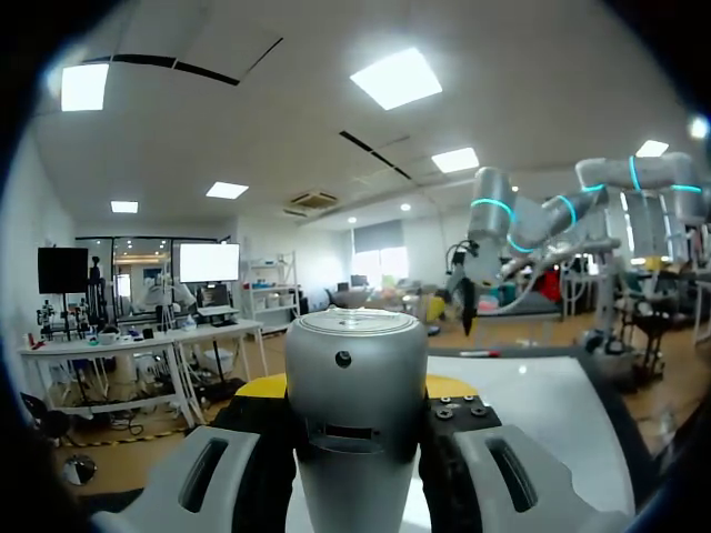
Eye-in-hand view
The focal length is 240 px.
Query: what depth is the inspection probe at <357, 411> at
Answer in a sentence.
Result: The distance from the camera to the inspection probe at <357, 411> comes out to 0.06 meters.
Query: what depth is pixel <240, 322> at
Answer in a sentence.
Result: The distance from the camera to pixel <240, 322> comes out to 1.89 meters.
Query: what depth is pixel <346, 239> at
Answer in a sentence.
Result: The distance from the camera to pixel <346, 239> comes out to 6.58 meters.
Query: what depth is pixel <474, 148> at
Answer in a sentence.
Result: The distance from the camera to pixel <474, 148> comes out to 2.55 meters.
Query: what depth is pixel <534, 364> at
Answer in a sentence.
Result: The distance from the camera to pixel <534, 364> comes out to 0.52 meters.
